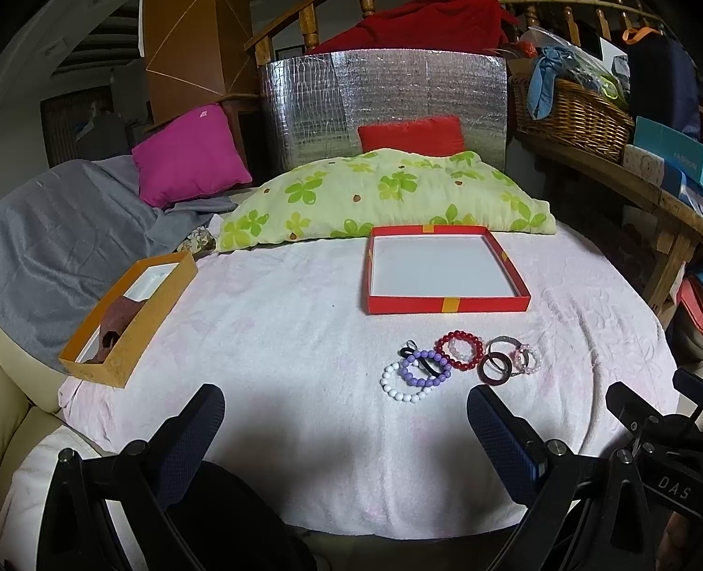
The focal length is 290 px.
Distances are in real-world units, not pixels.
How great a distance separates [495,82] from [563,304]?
3.158 ft

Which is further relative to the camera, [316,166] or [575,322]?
[316,166]

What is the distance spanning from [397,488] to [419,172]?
0.697 m

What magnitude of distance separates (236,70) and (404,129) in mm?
729

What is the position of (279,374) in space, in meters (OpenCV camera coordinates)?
(-0.096, 0.118, 0.359)

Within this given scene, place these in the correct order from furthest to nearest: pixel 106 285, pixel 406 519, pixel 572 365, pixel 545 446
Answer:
pixel 106 285, pixel 572 365, pixel 406 519, pixel 545 446

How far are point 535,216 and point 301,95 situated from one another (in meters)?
0.982

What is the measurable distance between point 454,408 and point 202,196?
3.040ft

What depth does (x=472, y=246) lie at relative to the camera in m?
0.578

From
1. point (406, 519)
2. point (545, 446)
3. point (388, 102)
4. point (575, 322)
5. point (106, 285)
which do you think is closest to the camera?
point (545, 446)

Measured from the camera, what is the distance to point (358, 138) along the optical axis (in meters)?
1.089

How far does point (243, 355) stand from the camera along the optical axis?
39.1 cm

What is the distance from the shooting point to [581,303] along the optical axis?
1.340ft

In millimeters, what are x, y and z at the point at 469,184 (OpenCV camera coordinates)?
(291, -253, 630)

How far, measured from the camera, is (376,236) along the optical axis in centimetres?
64.0

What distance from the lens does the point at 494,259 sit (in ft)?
1.739

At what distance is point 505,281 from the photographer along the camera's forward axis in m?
0.467

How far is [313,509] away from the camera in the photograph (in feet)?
0.793

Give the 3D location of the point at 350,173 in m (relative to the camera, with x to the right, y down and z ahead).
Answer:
(-0.002, -0.289, 0.693)

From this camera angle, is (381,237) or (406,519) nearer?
(406,519)

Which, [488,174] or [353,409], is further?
[488,174]

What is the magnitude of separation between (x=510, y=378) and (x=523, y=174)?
111.8 centimetres

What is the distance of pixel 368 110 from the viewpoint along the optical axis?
1011mm
